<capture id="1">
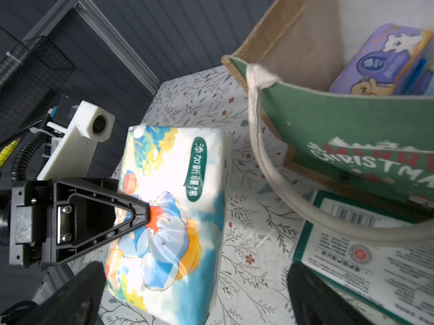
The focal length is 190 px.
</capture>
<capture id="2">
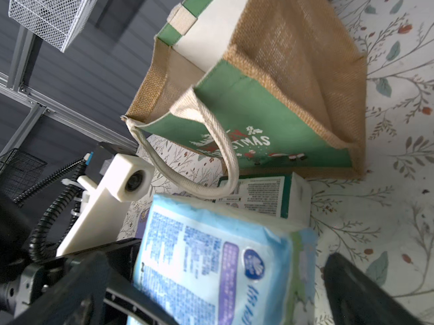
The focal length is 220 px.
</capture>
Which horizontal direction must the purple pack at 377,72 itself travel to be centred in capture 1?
left

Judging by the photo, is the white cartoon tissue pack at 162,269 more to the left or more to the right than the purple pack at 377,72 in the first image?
left

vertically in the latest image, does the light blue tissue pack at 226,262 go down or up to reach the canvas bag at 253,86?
up

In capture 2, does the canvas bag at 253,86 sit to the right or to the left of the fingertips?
right

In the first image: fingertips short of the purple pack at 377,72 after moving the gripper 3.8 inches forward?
yes

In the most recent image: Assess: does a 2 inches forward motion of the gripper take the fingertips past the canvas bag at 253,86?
no

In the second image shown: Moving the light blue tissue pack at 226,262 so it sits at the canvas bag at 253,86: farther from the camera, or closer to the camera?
farther

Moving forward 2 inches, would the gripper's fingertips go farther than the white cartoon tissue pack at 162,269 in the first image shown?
yes

